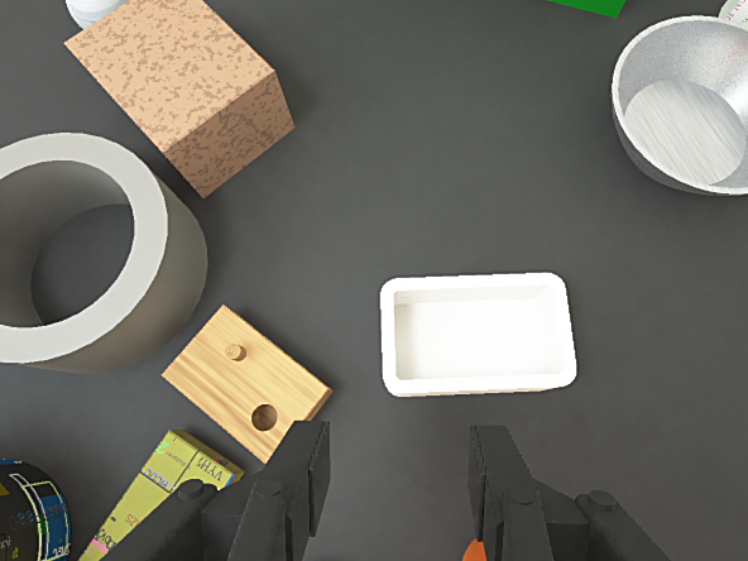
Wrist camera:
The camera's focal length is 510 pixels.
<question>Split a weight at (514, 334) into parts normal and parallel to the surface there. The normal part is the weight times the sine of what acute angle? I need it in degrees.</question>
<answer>90</answer>
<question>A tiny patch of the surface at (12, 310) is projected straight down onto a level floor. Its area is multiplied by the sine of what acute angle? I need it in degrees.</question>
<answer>0</answer>
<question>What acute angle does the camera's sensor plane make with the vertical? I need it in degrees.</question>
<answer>74</answer>
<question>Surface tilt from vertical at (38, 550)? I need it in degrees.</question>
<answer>0</answer>
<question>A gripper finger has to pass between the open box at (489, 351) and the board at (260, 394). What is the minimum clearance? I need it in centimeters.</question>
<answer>2.5</answer>
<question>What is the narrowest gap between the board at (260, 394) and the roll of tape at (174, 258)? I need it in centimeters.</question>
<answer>1.6</answer>
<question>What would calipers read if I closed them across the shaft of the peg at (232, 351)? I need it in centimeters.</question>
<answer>0.7</answer>
